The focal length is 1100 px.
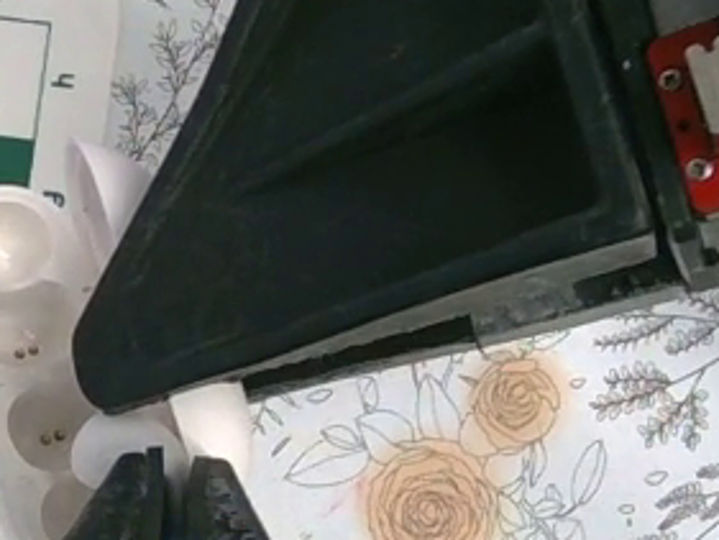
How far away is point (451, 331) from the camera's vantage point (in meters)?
0.165

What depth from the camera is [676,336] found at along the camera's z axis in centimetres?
35.4

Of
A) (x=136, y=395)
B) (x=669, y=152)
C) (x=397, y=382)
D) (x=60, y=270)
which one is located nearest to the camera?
(x=669, y=152)

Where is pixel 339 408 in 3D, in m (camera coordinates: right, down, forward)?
(-0.007, 0.042, 0.331)

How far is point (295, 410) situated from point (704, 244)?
0.208m

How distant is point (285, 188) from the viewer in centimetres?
14.3

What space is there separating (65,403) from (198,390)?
0.025 m

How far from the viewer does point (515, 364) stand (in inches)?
13.52

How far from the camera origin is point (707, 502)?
347mm

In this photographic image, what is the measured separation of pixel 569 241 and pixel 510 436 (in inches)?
8.97

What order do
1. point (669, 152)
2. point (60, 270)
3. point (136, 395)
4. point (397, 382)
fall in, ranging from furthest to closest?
point (397, 382)
point (60, 270)
point (136, 395)
point (669, 152)

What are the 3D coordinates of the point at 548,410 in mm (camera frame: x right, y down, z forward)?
(56, 43, 343)

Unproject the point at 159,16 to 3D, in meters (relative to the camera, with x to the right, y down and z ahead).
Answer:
(-0.063, -0.078, 0.342)

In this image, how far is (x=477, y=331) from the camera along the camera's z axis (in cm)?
16.4

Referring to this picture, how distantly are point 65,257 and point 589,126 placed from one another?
3.58 inches

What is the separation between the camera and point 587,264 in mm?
126

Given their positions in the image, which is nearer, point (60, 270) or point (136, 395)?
point (136, 395)

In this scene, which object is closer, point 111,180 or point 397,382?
point 111,180

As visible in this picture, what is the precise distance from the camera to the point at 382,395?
1.096 ft

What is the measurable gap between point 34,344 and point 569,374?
213 mm

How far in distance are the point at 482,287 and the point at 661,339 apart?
0.239 metres

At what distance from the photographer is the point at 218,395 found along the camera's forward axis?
0.508 feet
